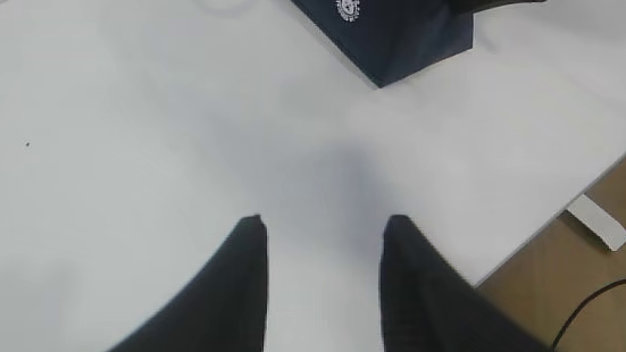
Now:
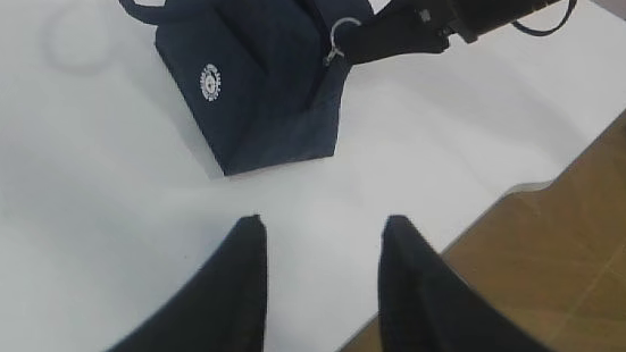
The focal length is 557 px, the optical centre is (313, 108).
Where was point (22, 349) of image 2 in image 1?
[204, 252]
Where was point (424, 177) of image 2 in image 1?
[574, 86]
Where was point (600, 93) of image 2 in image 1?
out of view
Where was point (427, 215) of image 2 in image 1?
[580, 124]
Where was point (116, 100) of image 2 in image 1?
[257, 35]
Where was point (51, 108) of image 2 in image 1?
[202, 47]
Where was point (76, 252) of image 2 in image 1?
[239, 171]
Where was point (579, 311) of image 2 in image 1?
out of view
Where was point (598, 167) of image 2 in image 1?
out of view
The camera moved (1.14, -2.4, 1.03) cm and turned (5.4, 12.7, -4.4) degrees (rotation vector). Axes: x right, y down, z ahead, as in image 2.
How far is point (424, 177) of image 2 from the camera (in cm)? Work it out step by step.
Same point in image 1: (574, 86)
Lens distortion: small
Without the rotation = (574, 86) rotated by (-5.4, -12.7, 4.4) degrees = (435, 153)
Parallax in y = 153 − 177 = -24 px
Pixels from centre = 153 − 108 = 45 px
Depth = (focal length × move down − pixels from centre × move ahead) ÷ parallax = (557 × (-2.4) − 45 × 1.03) ÷ (-24) = (-1336.8 − 46.35) ÷ (-24) = -1383.15 ÷ (-24) = 57.6 cm
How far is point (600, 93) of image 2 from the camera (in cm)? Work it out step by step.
Same point in image 1: out of view, so can't triangulate
Estimated depth ≈ 71.1 cm
